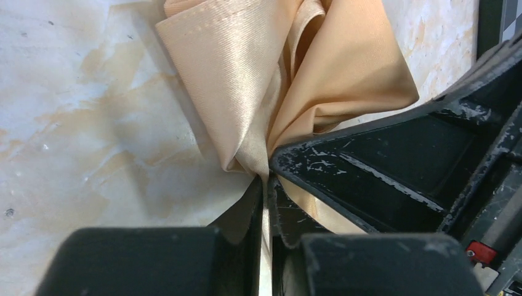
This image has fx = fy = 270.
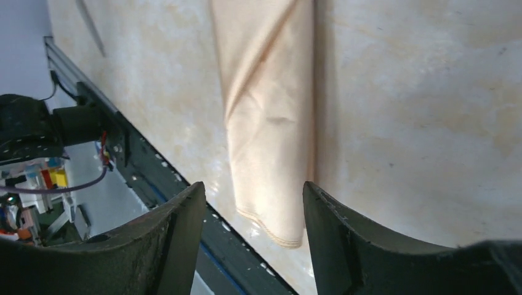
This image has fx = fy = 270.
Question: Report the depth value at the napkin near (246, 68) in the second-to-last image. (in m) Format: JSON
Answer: {"value_m": 0.114}

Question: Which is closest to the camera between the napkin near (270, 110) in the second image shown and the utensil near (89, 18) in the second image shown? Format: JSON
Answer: {"value": "napkin"}

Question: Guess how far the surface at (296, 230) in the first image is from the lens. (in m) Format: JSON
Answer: {"value_m": 0.076}

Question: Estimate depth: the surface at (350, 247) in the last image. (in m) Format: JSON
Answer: {"value_m": 0.073}

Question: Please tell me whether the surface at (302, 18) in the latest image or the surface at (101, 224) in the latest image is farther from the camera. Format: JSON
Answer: {"value": "surface at (101, 224) in the latest image"}

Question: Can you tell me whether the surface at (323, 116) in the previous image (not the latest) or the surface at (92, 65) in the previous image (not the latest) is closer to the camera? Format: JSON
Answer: {"value": "surface at (92, 65) in the previous image (not the latest)"}

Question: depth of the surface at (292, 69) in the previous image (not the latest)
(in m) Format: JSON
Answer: {"value_m": 0.144}

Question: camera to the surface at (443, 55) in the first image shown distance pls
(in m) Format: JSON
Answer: {"value_m": 0.257}

